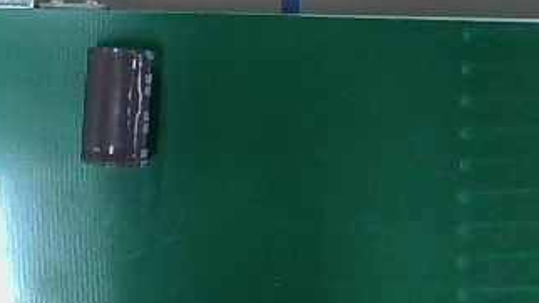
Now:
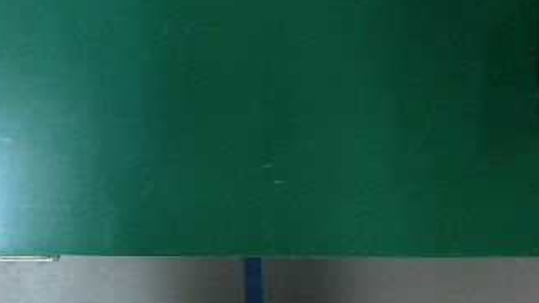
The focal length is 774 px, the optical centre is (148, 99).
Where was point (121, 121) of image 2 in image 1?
[165, 193]
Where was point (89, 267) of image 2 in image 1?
out of view
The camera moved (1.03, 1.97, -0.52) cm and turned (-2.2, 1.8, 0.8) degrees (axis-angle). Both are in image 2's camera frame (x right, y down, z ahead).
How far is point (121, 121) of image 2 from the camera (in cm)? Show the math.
Same point in image 1: (165, 193)
Lens distortion: small
Corrected for the turn = (165, 193) rotated by (2.2, -1.8, -0.8) degrees = (142, 163)
Shift in y = 163 - 121 = 42 px
Pixels from centre = 163 - 99 = 64 px
Depth = (focal length * move down - pixels from centre * move ahead) / shift = (774 * 1.97 - 64 * (-0.52)) / 42 = (1524.78 - (-33.28)) / 42 = 1558.06 / 42 = 37.1 cm
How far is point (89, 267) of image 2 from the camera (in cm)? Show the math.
Same point in image 1: out of view, so can't triangulate
Depth ≈ 44.3 cm
